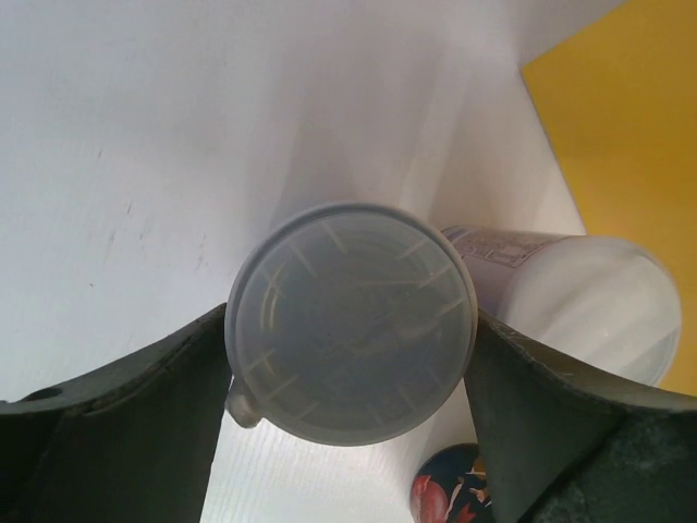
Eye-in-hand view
Query: What's the range from the camera to the spot at <652, 201>? Answer in m.
Result: 0.204m.
Query: What's the distance from my viewpoint to the spot at <210, 449>? Answer in m.
Result: 0.124m.
Query: Estimate how far from the lens the spot at <85, 131> is. Answer in m.
Result: 0.224m.
Query: What depth does the camera see the spot at <665, 384> at? Answer in m.
Result: 0.266m.
Query: Which sits further from the lens, the spot at <383, 60> or the spot at <249, 386>?
Result: The spot at <383, 60>.
Query: How far into the scene is the spot at <530, 151>, counting from the camera? Answer in m.
Result: 0.257m.
Query: Give me the direct distance from the spot at <652, 201> to the spot at <665, 384>. Answer in m.
Result: 0.134m.
